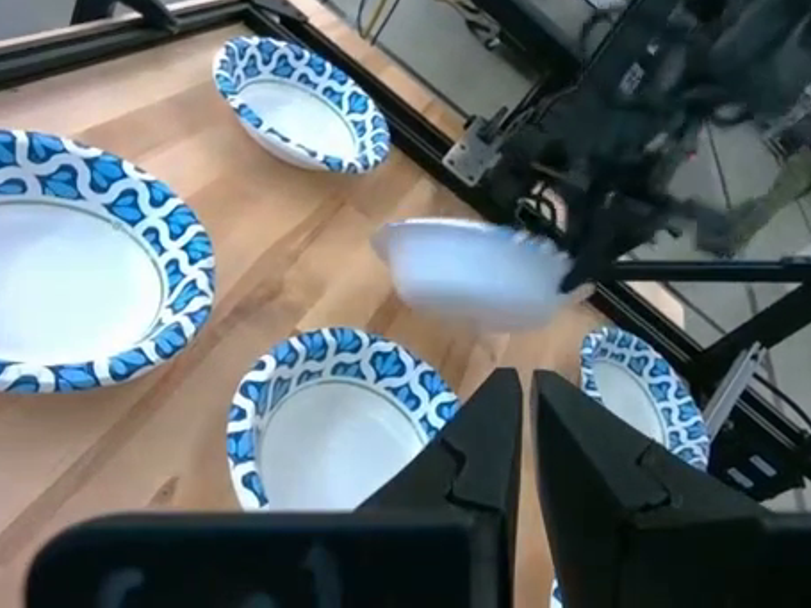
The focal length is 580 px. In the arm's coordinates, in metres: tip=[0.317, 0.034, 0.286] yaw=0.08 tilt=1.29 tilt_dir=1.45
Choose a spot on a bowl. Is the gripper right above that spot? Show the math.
Bowl: at (59, 261)
Spot straight below the gripper: below the picture
Error right in the picture ≈ -0.156 m
Error up in the picture ≈ 0.246 m
Picture right, in the arm's axes = (cos(yaw), sin(yaw)) = (cos(0.08), sin(0.08)) = (0.997, 0.080)
Picture up, in the arm's axes = (-sin(yaw), cos(yaw)) = (-0.080, 0.997)
Move = error right * picture right + error up * picture up = -0.156 * (0.997, 0.080) + 0.246 * (-0.080, 0.997) = (-0.175, 0.233) m
Goal = tip + move = (0.317, 0.034) + (-0.175, 0.233) = (0.142, 0.267) m
Length of the move = sqrt((-0.175)^2 + 0.233^2) = 0.291 m
Lined up (within 0.02 m)? 0.291 >= 0.02, so no
